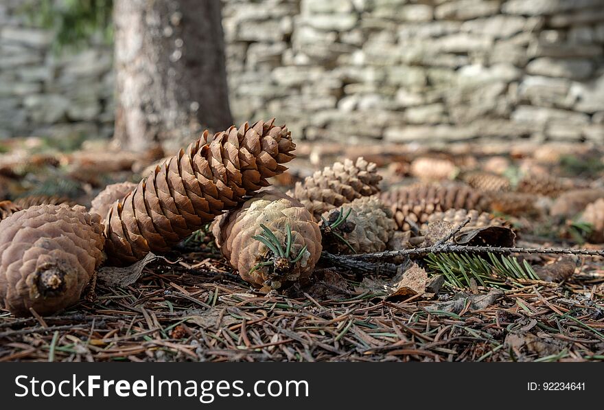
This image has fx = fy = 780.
The object referred to as the open pine cone at [195, 188] is roughly 10.7 centimetres long.
The dry fallen leaf at [463, 300] sits 38.1 centimetres from the camera.
From the viewpoint of this photo, the open pine cone at [195, 188] is 38.5 centimetres away.
The breadth of the open pine cone at [195, 188] is about 3.7 centimetres.
The distance of the open pine cone at [195, 188] from the dry fallen leaf at [463, 300] is about 14.3 centimetres.
